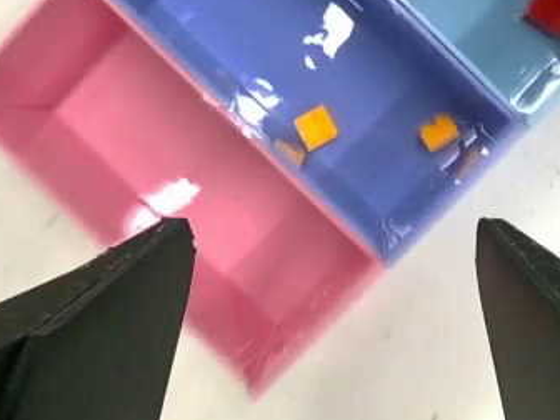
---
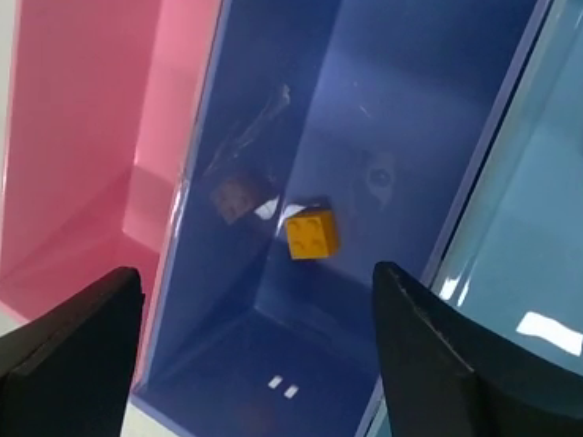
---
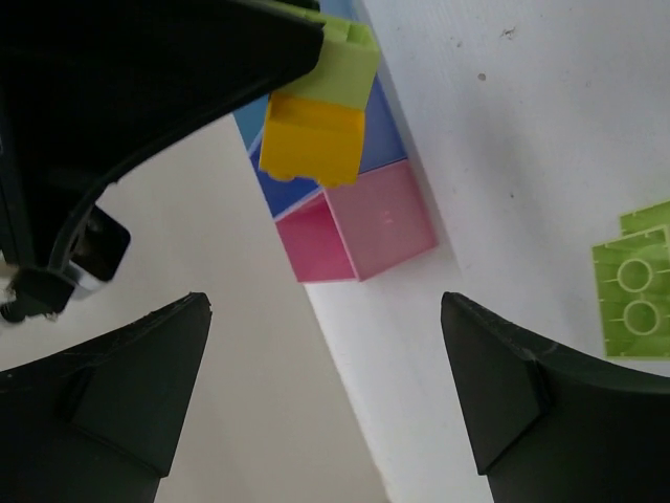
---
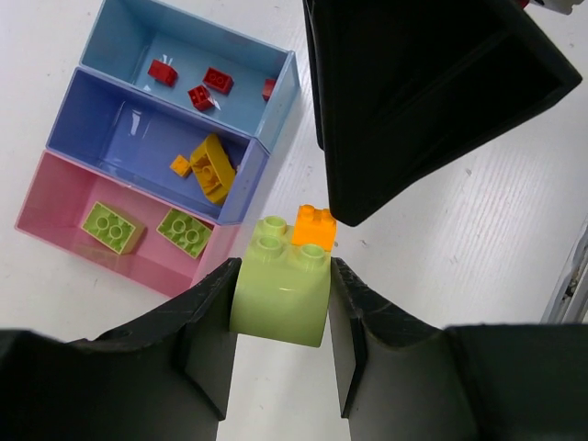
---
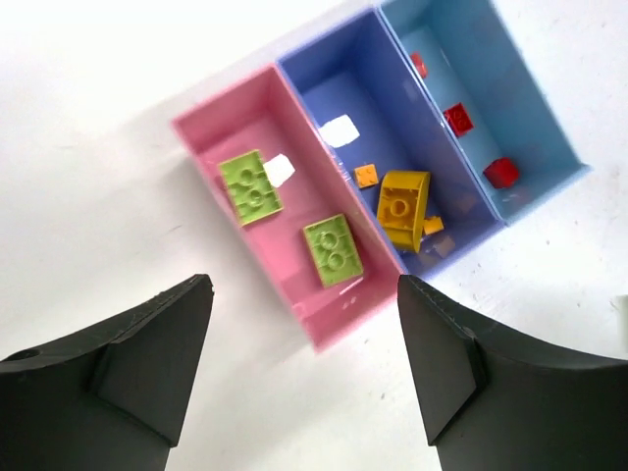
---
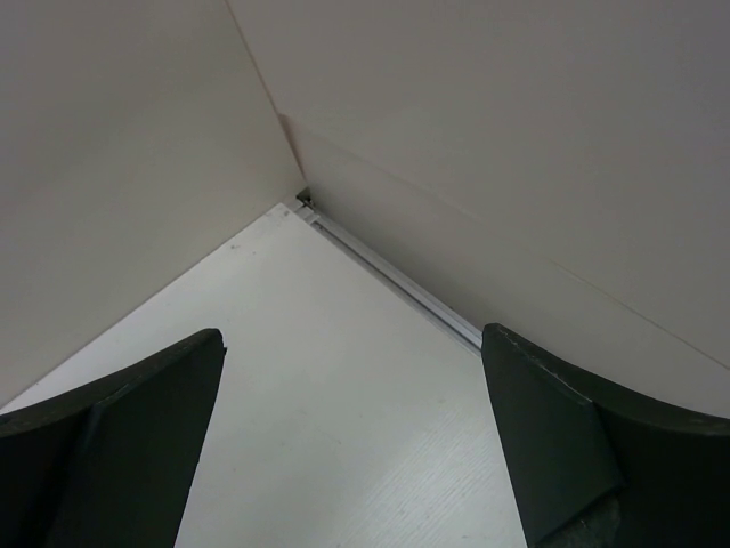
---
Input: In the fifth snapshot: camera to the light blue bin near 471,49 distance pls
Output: 29 centimeters
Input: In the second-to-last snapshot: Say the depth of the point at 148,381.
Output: 10 centimeters
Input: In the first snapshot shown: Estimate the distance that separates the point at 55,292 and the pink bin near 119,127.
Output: 23 centimeters
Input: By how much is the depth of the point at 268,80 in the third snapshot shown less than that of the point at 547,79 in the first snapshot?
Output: 17 centimeters
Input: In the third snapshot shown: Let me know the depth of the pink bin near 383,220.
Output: 31 centimeters
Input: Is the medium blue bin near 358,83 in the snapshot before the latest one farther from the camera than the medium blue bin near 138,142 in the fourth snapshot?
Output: No
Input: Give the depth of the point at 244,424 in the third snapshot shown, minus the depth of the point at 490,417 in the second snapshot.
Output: 57 centimeters
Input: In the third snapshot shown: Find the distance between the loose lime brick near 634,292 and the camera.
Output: 15 centimeters
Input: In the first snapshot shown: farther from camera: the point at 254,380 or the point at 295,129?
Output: The point at 295,129
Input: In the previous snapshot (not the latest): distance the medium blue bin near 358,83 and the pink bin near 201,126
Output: 13 centimeters
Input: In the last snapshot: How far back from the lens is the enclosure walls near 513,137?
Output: 34 centimeters
